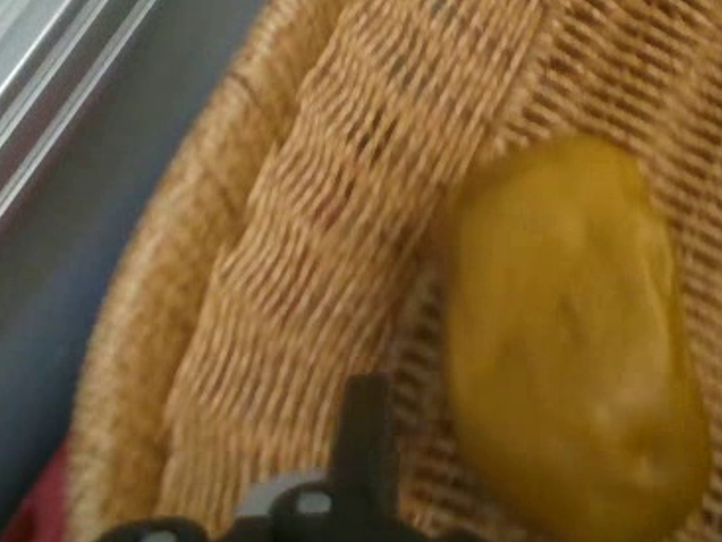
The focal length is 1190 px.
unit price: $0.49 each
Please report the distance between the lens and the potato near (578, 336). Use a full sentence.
The camera is separated from the potato near (578, 336) by 24.6 cm.

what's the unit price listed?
The listed unit price is $0.49 each.

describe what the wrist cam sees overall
A smooth, yellowish-brown potato-like object sits on the right inside a woven wicker basket with a thick rounded rim. Dark gripper parts poke in at the bottom edge, and outside the basket there's a grey-blue surface with a silvery ridged strip at the top left. The image is a bit blurry.

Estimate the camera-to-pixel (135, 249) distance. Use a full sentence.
Along the camera's viewing axis, pixel (135, 249) is 24.4 cm out.

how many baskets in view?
Just one

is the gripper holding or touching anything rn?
No, it doesn't appear to be holding anything.

